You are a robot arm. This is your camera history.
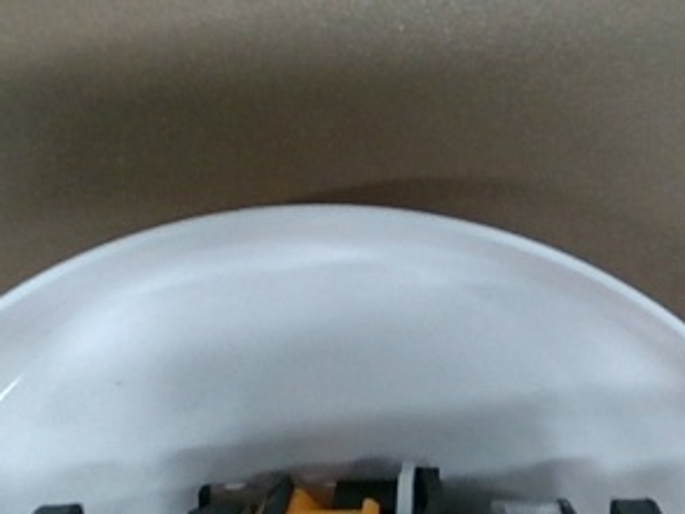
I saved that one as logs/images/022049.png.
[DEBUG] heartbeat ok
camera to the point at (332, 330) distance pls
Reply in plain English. In camera coordinates, the point at (332, 330) has a depth of 155 millimeters.
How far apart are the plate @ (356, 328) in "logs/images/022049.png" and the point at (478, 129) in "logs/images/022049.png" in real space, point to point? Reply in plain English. The vector from the plate @ (356, 328) in "logs/images/022049.png" to the point at (478, 129) in "logs/images/022049.png" has a length of 40 millimeters.
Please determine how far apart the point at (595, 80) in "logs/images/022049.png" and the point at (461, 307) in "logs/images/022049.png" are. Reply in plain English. The point at (595, 80) in "logs/images/022049.png" and the point at (461, 307) in "logs/images/022049.png" sit about 45 millimeters from each other.
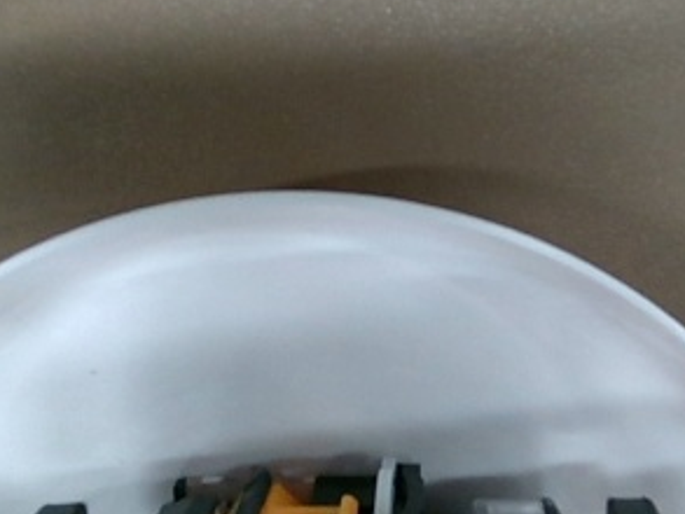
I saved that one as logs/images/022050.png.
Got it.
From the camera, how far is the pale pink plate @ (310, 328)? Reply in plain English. The distance between the lens and the pale pink plate @ (310, 328) is 153 millimeters.
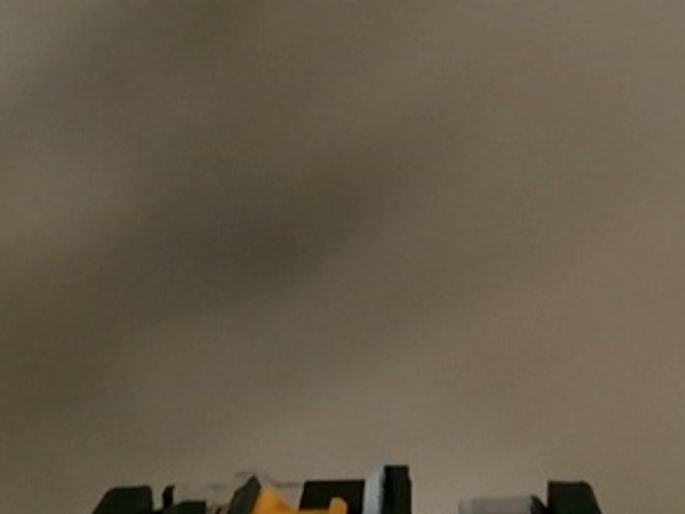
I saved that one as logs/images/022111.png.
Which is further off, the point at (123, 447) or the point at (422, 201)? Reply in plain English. Of the point at (123, 447) and the point at (422, 201), the one with the larger depth is the point at (123, 447).
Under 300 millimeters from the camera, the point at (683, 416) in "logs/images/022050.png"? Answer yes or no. Yes.
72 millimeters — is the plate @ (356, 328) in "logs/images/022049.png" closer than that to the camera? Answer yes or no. No.
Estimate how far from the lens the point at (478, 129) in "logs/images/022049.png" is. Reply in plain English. The depth of the point at (478, 129) in "logs/images/022049.png" is 155 millimeters.
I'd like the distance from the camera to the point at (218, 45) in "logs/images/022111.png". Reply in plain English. The point at (218, 45) in "logs/images/022111.png" has a depth from the camera of 333 millimeters.
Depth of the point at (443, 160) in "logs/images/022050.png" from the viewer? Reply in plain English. The distance between the lens and the point at (443, 160) in "logs/images/022050.png" is 153 millimeters.
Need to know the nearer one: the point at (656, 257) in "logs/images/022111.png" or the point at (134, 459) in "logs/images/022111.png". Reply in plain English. Between the point at (656, 257) in "logs/images/022111.png" and the point at (134, 459) in "logs/images/022111.png", the lens is nearest to the point at (656, 257) in "logs/images/022111.png".
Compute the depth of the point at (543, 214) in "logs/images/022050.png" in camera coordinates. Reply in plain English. Seen from the camera, the point at (543, 214) in "logs/images/022050.png" lies at a depth of 155 millimeters.
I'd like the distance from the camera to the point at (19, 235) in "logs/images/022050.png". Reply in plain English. The range from the camera to the point at (19, 235) in "logs/images/022050.png" is 159 millimeters.
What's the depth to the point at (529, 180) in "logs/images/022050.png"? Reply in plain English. The z-distance from the camera to the point at (529, 180) in "logs/images/022050.png" is 153 millimeters.
